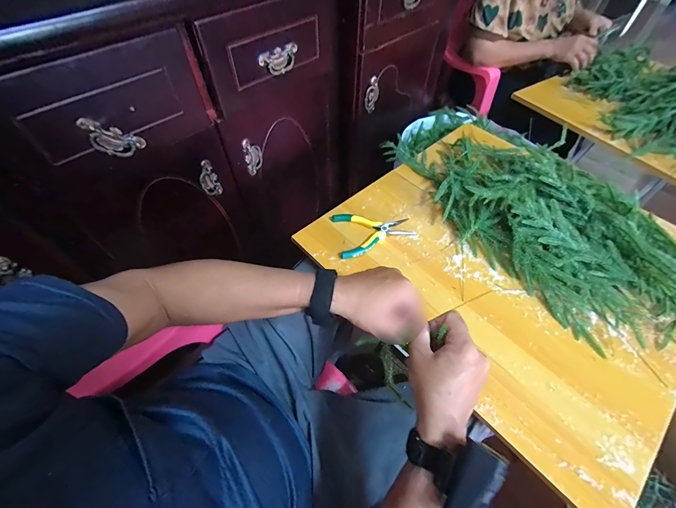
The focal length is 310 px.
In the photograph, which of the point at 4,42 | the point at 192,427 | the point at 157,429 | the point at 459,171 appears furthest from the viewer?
the point at 459,171

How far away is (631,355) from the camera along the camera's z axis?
0.467 meters

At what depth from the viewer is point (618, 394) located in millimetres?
436

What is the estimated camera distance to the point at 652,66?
3.131 ft

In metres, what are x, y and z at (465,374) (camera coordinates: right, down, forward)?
(0.129, 0.123, 0.313)

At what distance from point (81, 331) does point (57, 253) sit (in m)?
0.372

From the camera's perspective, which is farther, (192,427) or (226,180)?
(226,180)

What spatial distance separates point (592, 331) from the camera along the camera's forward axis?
48.8 cm

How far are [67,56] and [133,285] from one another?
327mm

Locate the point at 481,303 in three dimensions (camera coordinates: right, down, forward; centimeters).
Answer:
(24.0, 8.3, 51.5)

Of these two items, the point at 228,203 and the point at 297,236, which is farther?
the point at 228,203

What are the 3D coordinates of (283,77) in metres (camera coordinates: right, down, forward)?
(-0.110, -0.355, 0.619)

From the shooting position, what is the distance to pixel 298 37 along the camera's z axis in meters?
0.588

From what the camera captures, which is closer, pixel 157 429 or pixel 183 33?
pixel 157 429

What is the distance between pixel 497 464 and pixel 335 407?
0.985 ft

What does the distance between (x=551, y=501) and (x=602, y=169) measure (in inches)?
52.98

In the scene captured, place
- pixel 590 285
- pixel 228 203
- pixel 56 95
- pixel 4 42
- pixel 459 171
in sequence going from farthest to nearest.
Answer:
pixel 228 203, pixel 459 171, pixel 590 285, pixel 56 95, pixel 4 42

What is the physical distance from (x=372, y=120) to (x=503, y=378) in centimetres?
69.0

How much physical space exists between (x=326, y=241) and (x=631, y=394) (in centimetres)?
51.4

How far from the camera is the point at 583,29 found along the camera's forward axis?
3.108ft

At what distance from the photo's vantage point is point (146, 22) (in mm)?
430

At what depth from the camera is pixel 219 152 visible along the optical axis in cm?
63.6

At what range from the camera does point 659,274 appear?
0.479 metres
